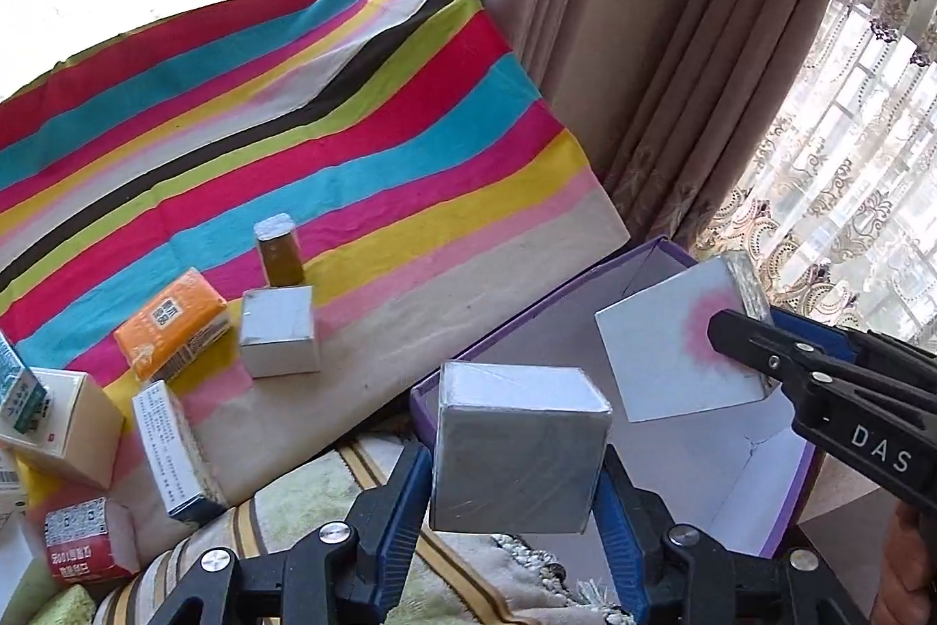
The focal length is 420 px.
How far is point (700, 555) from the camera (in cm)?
6.9
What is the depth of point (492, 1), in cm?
38.0
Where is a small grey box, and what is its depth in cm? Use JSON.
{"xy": [520, 449], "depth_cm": 9.9}
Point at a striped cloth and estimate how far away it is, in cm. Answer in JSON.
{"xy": [375, 113], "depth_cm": 40.2}
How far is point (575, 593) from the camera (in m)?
0.178
